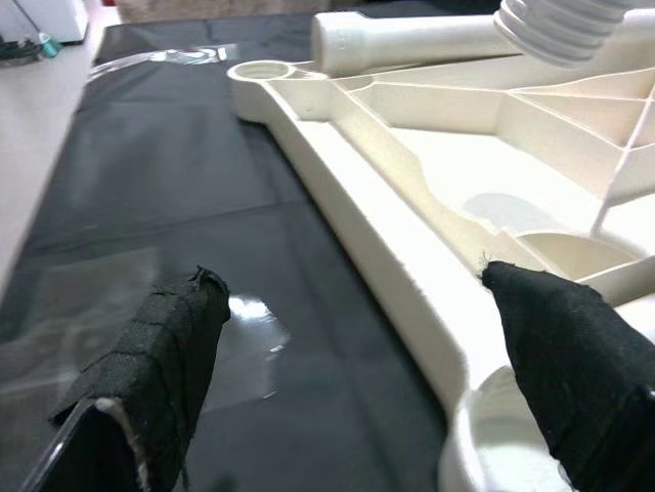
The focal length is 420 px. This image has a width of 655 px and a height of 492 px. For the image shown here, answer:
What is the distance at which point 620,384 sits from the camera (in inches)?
2.36

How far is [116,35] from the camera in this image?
580 millimetres

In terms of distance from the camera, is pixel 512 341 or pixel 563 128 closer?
pixel 512 341

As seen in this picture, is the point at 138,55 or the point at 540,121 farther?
the point at 138,55

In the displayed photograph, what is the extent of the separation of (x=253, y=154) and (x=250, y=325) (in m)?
0.163

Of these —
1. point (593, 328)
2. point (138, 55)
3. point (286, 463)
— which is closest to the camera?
point (593, 328)

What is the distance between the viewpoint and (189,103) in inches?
15.32

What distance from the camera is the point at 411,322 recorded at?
17.5cm

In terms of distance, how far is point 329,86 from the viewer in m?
0.336

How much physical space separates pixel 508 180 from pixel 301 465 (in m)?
0.213

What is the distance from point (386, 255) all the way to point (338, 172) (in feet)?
0.222

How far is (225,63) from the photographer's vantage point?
1.549 ft

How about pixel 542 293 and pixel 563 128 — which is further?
pixel 563 128

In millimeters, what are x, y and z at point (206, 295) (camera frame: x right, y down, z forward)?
(-26, 10, 87)

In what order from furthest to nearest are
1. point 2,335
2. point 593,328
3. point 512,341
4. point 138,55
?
point 138,55 > point 2,335 > point 512,341 > point 593,328

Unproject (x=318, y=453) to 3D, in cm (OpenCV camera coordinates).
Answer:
(-0.4, 7.4, 14.8)

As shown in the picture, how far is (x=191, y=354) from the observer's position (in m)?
0.078

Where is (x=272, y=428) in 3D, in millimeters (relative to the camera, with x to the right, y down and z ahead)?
(-21, 68, 155)

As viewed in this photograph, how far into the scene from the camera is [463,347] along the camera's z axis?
14.4cm

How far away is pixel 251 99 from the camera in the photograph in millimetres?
346

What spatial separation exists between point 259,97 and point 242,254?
168mm

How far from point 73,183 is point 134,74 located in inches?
8.63

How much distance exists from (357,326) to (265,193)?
12.4cm
